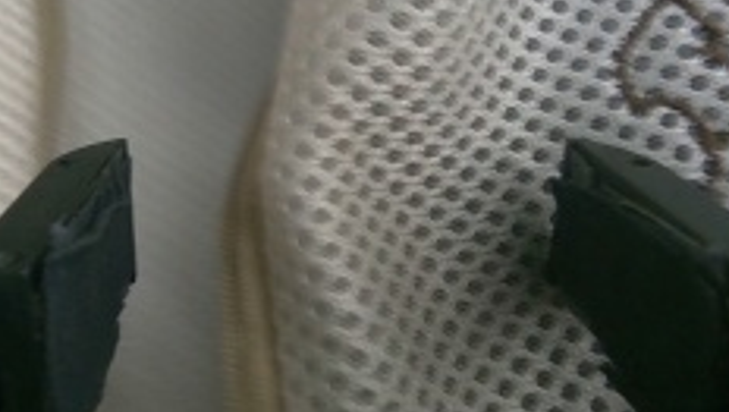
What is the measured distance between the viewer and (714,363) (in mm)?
75

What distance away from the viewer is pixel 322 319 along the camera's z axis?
97 mm

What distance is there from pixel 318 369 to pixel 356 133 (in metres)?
0.034

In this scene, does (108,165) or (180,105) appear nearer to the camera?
(108,165)

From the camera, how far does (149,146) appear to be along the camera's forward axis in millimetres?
149

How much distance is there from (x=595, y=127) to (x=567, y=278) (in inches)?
1.26

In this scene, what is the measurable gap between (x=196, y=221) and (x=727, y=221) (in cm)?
10.5

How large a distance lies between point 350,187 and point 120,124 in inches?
2.77

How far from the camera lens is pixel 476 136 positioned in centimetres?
11.0

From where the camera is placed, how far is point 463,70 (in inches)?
4.19

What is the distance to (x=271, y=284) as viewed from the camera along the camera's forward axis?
10.1 cm

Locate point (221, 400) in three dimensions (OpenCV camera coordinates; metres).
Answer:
(-0.031, 0.041, 0.146)

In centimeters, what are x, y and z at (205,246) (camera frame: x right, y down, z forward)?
(-3.6, 0.9, 15.1)

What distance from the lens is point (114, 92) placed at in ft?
0.481

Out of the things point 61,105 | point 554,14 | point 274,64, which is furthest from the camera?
point 274,64

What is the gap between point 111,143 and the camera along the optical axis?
96 millimetres

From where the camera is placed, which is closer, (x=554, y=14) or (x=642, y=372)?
(x=642, y=372)

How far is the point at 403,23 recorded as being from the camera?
11.8 centimetres

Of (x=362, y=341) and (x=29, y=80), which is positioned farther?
(x=29, y=80)

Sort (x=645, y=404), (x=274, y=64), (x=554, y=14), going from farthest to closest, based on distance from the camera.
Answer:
(x=274, y=64)
(x=554, y=14)
(x=645, y=404)

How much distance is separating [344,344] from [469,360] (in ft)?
0.071

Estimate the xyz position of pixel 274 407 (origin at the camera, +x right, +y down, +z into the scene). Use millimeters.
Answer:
(-13, 29, 101)

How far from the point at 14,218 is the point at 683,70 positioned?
103mm
